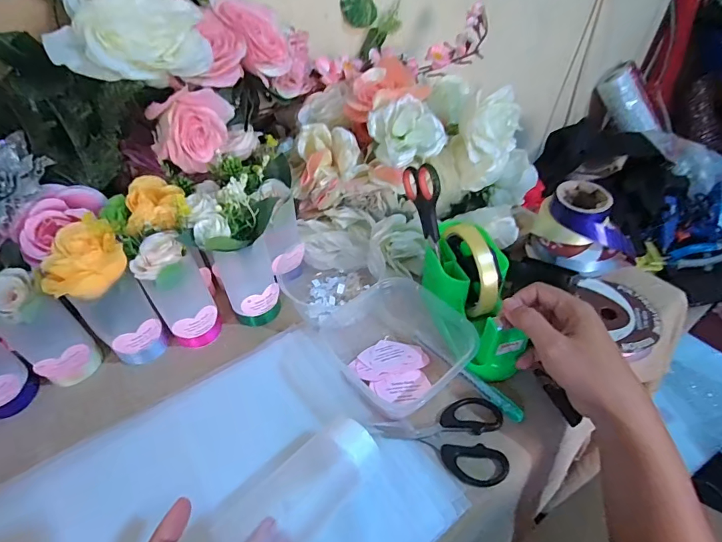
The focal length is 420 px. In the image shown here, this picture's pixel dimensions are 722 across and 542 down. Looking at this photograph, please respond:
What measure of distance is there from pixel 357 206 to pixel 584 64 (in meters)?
0.90

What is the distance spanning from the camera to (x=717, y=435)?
0.82 m

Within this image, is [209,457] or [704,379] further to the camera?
[704,379]

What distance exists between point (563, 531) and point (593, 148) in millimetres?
676

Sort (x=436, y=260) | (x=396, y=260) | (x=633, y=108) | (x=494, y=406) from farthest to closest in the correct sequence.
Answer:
(x=633, y=108) → (x=396, y=260) → (x=436, y=260) → (x=494, y=406)

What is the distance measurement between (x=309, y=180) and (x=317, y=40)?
0.22m

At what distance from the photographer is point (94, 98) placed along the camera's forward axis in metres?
0.37

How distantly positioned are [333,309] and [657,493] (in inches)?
12.53

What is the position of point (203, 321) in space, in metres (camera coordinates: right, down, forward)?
(-0.159, 0.051, 0.426)

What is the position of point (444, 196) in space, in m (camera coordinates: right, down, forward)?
(0.106, -0.094, 0.537)

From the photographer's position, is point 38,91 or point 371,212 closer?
point 38,91

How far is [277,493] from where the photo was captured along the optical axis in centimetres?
29.5

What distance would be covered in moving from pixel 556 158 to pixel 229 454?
0.76 metres

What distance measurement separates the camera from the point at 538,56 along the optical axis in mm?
973

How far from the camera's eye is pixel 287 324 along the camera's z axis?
46.4 centimetres

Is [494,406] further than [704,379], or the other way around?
[704,379]

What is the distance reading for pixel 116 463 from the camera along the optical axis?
0.36 metres

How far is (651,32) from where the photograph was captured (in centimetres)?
120.2

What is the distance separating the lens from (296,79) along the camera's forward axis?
50.4cm

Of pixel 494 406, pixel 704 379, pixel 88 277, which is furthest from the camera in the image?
pixel 704 379

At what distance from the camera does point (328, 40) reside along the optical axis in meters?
0.58

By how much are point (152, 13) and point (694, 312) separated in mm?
947

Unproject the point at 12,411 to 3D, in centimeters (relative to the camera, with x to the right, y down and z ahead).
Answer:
(-32.6, 13.1, 39.7)
